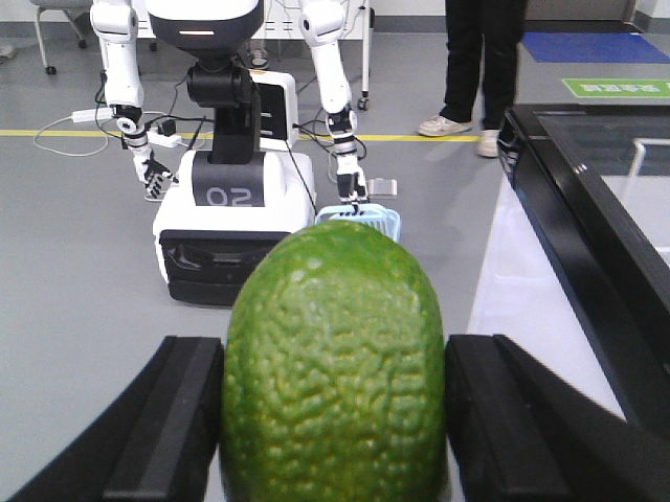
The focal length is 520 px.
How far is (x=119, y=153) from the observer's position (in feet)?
8.220

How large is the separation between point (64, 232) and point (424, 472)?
2.182 metres

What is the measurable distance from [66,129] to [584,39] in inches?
144.38

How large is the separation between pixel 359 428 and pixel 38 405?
159.1cm

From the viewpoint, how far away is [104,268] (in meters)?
1.839

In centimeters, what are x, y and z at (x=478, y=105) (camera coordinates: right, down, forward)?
(81.6, -72.4, 290.2)

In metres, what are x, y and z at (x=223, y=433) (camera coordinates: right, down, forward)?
(-0.023, 0.041, 0.106)

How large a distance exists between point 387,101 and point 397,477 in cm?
300.1

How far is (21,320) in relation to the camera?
1646mm

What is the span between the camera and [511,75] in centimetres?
230.1

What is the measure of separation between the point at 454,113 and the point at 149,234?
1599 millimetres

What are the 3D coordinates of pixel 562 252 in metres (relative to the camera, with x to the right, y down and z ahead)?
(0.270, 0.022, 0.611)

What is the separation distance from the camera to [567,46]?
3824 mm

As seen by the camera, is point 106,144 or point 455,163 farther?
point 106,144

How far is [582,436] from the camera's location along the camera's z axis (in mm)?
76

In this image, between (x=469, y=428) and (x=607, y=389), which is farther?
(x=607, y=389)

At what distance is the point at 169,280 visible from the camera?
1.609 metres

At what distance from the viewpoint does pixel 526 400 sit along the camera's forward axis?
0.092 m

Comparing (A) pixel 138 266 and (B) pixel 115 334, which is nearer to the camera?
(B) pixel 115 334

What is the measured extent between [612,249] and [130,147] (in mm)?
1385

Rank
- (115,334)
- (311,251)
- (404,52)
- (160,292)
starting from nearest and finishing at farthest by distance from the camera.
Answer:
(311,251)
(115,334)
(160,292)
(404,52)

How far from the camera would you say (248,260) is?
153.9cm

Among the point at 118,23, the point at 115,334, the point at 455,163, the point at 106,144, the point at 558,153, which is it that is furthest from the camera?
the point at 106,144
